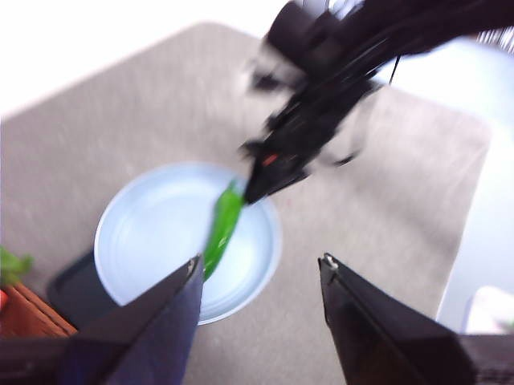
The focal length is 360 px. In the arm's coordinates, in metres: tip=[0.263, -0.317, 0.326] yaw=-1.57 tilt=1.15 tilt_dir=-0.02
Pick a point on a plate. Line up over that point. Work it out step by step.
Plate: at (161, 241)
Spot straight below the gripper: below the picture
Error right in the picture: about -0.123 m
Error up in the picture: about 0.229 m
Picture right, in the arm's axes = (cos(yaw), sin(yaw)) = (cos(-1.57), sin(-1.57)) = (0.001, -1.000)
Picture up, in the arm's axes = (-sin(yaw), cos(yaw)) = (1.000, 0.001)
Move = error right * picture right + error up * picture up = -0.123 * (0.001, -1.000) + 0.229 * (1.000, 0.001) = (0.229, 0.123) m
New position = tip + move = (0.263, -0.317) + (0.229, 0.123) = (0.492, -0.194) m
Length of the move = sqrt(0.229^2 + 0.123^2) = 0.260 m
Lined up before moving (within 0.02 m)? 0.260 >= 0.02, so no
